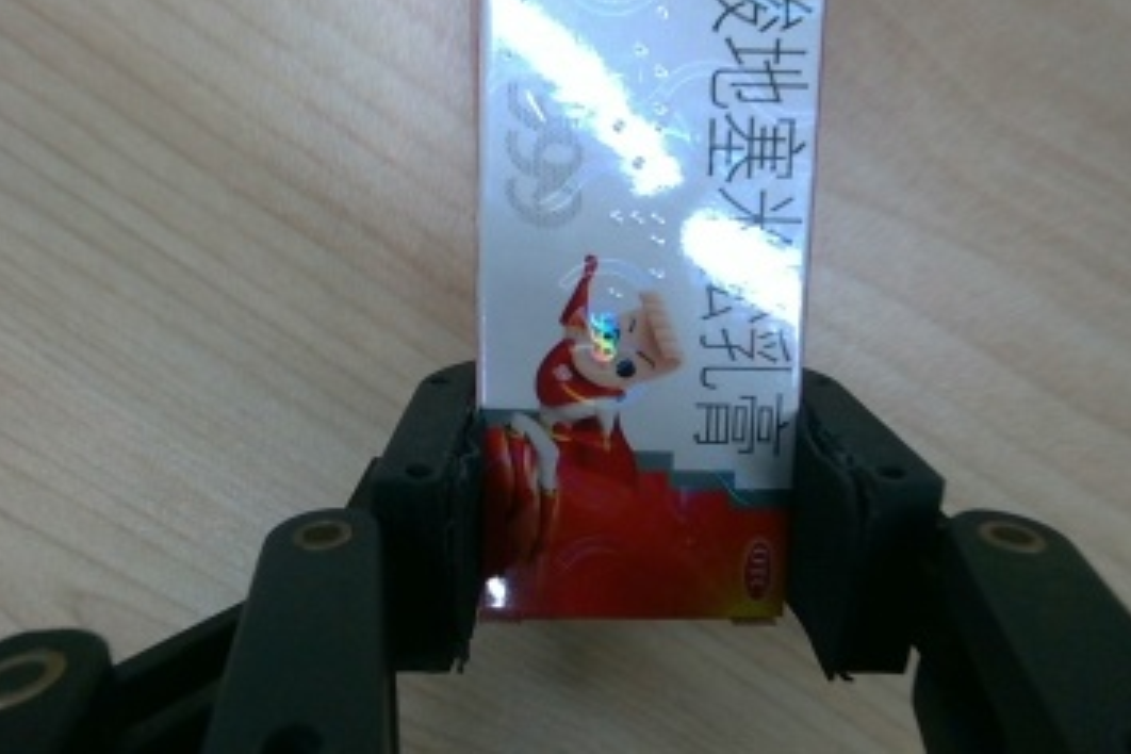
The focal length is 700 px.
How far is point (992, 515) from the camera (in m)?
0.071
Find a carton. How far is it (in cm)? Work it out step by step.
Pixel: (643, 228)
Edges: (477, 305), (803, 305)
Span in pixels = 803 - 477 = 326 px
True span ≈ 3.8 cm
Depth = focal length × true span / span in pixels = 700 × 3.8 / 326 = 8.2 cm
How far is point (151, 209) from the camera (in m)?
0.106
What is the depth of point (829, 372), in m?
0.109
